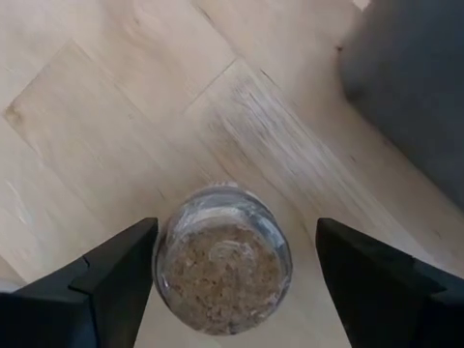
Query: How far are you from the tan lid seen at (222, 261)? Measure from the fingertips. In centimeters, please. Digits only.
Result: 2.6
